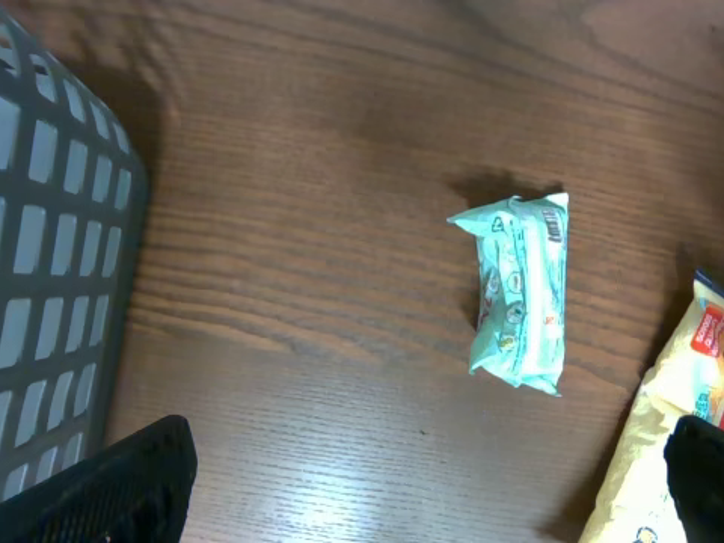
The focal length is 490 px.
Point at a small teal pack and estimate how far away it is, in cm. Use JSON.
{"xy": [518, 227], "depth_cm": 28.1}
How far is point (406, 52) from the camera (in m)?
0.33
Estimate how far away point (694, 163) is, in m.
0.33
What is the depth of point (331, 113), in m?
0.32
